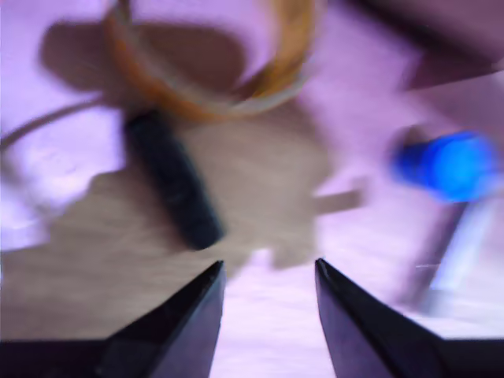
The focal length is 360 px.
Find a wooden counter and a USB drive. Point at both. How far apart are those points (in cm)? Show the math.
Wooden counter: at (260, 315), depth ≈ 20.3 cm
USB drive: at (173, 180), depth ≈ 16.7 cm
Difference across the image ≈ 8.6 cm
Depth difference = 20.3 − 16.7 = 3.6 cm
Straight-line distance = √(difference across the image² + depth difference²) = √(8.6² + 3.6²) = 9.3 cm
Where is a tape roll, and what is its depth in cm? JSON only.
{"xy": [213, 71], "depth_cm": 18.1}
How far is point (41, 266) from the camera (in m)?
0.160
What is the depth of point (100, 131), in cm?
16.4
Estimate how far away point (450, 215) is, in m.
0.244
